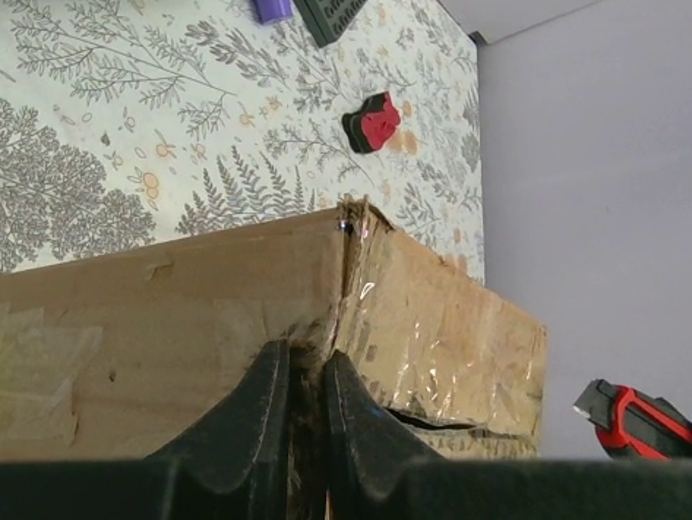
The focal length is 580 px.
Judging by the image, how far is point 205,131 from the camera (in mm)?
405

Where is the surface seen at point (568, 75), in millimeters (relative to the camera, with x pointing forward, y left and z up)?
(839, -313, 259)

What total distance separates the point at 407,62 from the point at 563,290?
14.27 inches

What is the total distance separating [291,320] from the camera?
144mm

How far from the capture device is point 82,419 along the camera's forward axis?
0.579 ft

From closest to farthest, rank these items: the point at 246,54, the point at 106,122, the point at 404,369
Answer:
the point at 404,369 → the point at 106,122 → the point at 246,54

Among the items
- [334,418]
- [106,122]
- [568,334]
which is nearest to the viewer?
[334,418]

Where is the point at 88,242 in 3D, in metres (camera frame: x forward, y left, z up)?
(0.319, 0.146, 0.010)

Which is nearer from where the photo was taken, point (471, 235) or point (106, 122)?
point (106, 122)

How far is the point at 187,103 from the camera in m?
0.395

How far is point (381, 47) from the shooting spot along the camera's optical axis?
635 mm

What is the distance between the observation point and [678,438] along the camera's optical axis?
0.283 meters

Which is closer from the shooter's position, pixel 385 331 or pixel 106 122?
pixel 385 331

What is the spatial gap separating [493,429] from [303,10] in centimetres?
42.6

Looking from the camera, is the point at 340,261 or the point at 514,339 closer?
the point at 340,261

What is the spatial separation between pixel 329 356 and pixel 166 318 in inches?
2.46

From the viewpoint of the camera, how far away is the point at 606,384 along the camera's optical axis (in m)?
0.254

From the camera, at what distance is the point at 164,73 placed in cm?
38.1

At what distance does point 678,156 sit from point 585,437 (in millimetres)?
369

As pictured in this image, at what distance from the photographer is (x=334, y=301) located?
139 millimetres

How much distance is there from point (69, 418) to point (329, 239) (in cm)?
11.0

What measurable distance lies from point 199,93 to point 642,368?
61.0cm

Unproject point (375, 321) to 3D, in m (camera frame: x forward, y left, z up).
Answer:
(0.153, -0.008, -0.016)
